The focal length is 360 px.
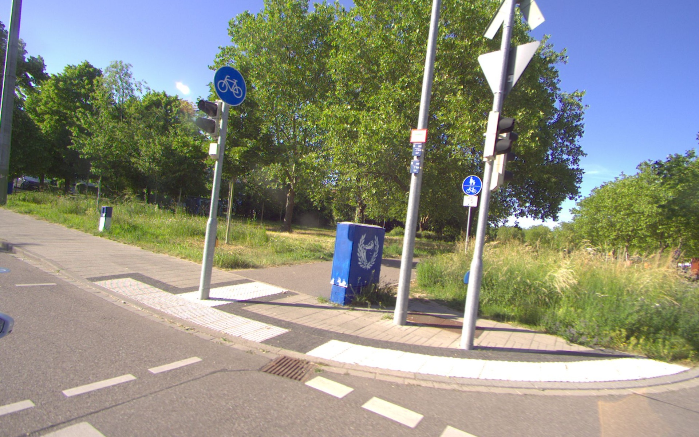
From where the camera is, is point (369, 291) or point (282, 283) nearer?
point (369, 291)

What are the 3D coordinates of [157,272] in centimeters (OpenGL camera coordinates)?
(-408, -89, -755)

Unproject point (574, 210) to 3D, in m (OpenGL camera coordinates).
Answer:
(35.32, 2.69, -56.76)

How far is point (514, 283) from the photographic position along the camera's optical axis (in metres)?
7.11

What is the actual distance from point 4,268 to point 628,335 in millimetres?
10995

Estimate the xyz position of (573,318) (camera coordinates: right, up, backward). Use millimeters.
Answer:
(3831, -1497, -6172)

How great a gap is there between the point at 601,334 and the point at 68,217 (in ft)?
63.7

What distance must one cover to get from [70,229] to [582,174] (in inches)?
1064

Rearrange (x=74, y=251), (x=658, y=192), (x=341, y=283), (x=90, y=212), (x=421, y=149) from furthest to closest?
(x=658, y=192) > (x=90, y=212) > (x=74, y=251) > (x=341, y=283) > (x=421, y=149)

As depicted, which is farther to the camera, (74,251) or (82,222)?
(82,222)

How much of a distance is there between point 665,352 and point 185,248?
11028mm

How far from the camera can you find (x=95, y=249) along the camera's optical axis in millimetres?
9265

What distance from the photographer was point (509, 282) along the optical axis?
24.4ft

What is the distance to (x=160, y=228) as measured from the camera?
1392 centimetres

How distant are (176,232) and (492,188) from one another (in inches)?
476

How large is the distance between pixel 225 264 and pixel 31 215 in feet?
41.2

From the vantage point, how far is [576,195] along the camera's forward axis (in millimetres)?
23891

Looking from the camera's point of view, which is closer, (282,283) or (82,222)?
(282,283)

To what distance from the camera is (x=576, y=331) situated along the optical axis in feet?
18.1

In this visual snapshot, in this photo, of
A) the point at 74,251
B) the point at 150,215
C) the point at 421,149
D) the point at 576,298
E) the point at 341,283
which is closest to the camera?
the point at 421,149

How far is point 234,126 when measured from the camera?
11560 mm

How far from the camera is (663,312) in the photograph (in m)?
6.42

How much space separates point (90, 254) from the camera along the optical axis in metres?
8.52
